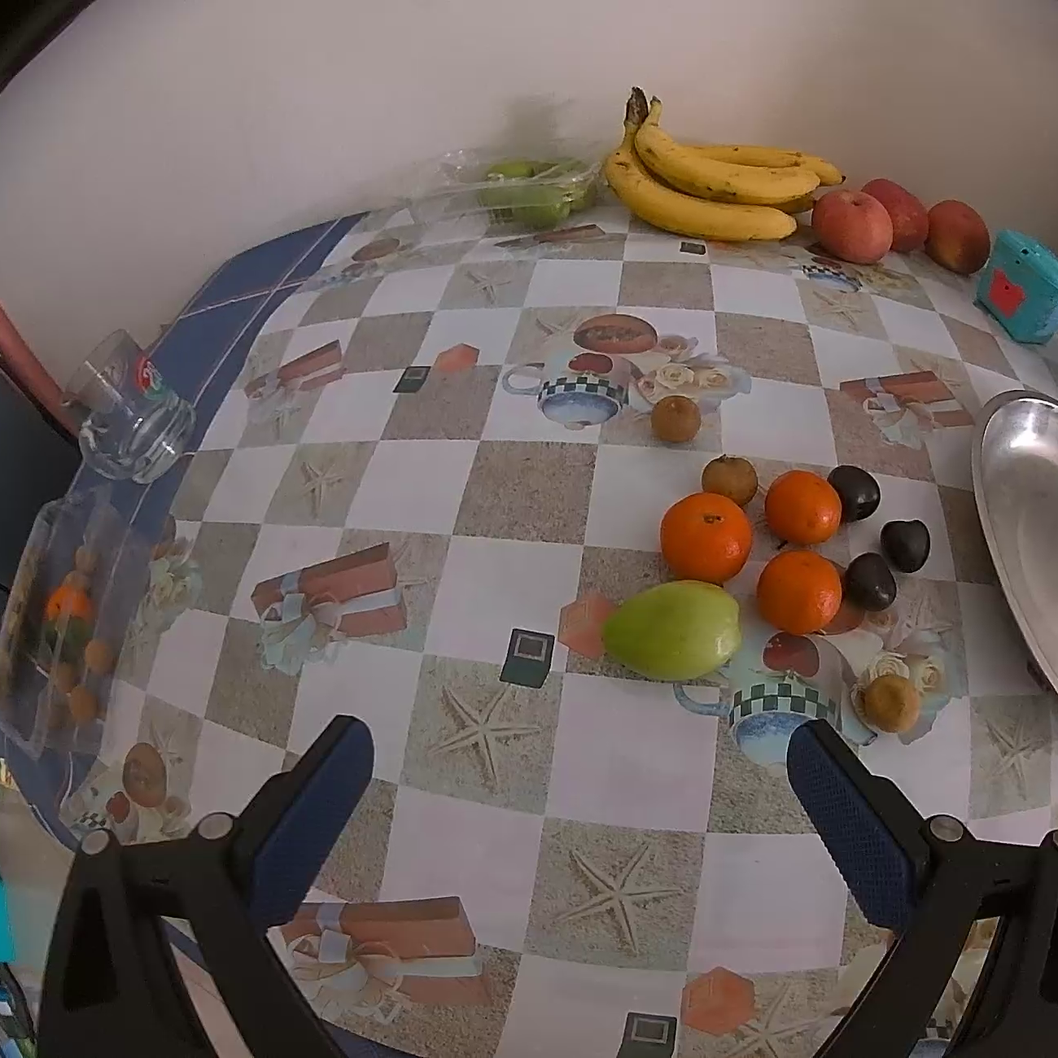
> Would a ruler show the green mango @ (678, 630) as wider than 1.6 cm? Write 1 for yes and 0 for no.
1
> So how long's the green mango @ (678, 630), in cm?
Approx. 5.4 cm.
> The orange @ (705, 531) is how far from the green mango @ (678, 630), in cm?
Approx. 4.4 cm.
> Let me know the depth of the green mango @ (678, 630). Use cm.
Approx. 18.3 cm.
> Range to the orange @ (705, 531), in cm?
Approx. 19.9 cm.
> Find the distance between the plastic box @ (456, 189) and the camera. Use cm.
Approx. 33.5 cm.
